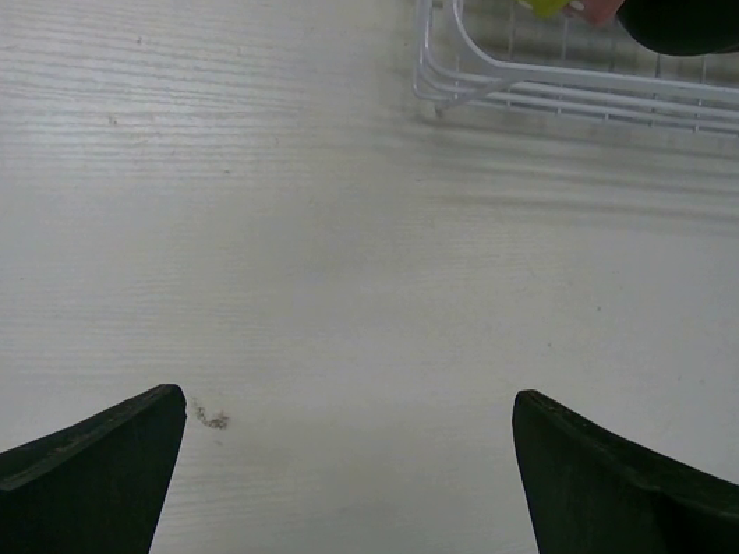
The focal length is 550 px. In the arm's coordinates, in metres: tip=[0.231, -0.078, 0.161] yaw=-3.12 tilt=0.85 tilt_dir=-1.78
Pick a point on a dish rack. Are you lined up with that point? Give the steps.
Dish rack: at (669, 87)
Spot straight below the gripper: (286, 349)
Offset right in the picture ≈ 0.128 m
Offset up in the picture ≈ 0.107 m
Picture right, in the arm's axes = (cos(yaw), sin(yaw)) = (cos(-3.12), sin(-3.12)) = (-1.000, -0.022)
Picture up, in the arm's axes = (-sin(yaw), cos(yaw)) = (0.022, -1.000)
Move = offset right × picture right + offset up × picture up = 0.128 × (-1.000, -0.022) + 0.107 × (0.022, -1.000) = (-0.126, -0.110) m
Goal = tip + move = (0.231, -0.078) + (-0.126, -0.110) = (0.105, -0.188) m
Length of the move = √((-0.126)² + (-0.110)²) = 0.167 m
Lined up (within 0.02 m)? 0.167 ≥ 0.02, so no
